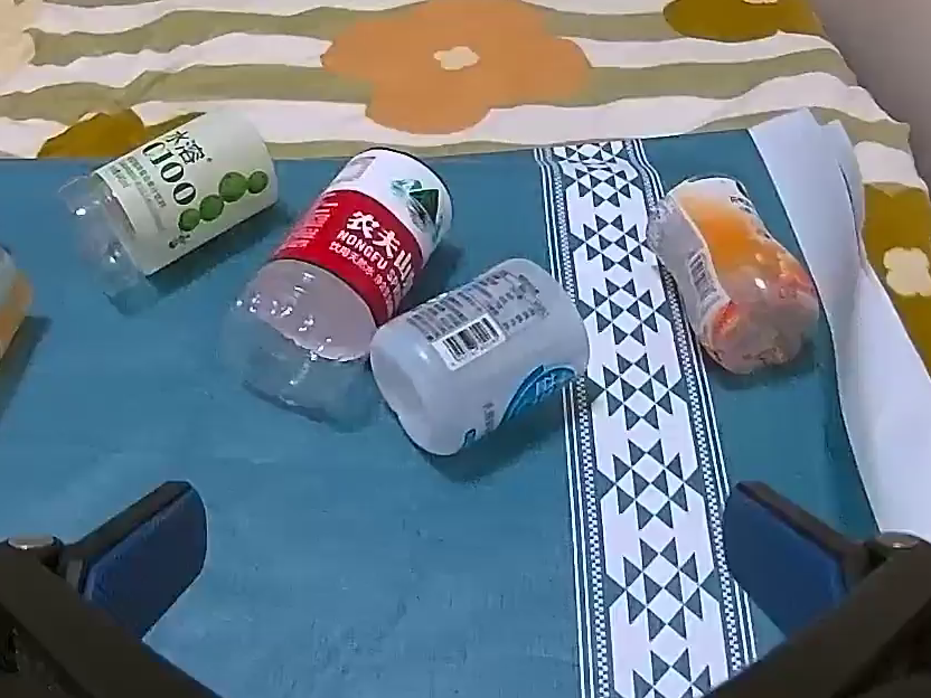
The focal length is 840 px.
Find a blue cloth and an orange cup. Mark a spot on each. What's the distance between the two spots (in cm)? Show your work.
Blue cloth: pixel (447, 535), depth ≈ 32.9 cm
Orange cup: pixel (735, 273), depth ≈ 35.6 cm
Offset across the image ≈ 16.6 cm
Depth offset = 35.6 − 32.9 = 2.7 cm
Straight-line distance = √(offset across the image² + depth offset²) = √(16.6² + 2.7²) = 16.8 cm
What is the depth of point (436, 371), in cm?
31.8
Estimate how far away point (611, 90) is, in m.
0.856
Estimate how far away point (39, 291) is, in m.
0.419
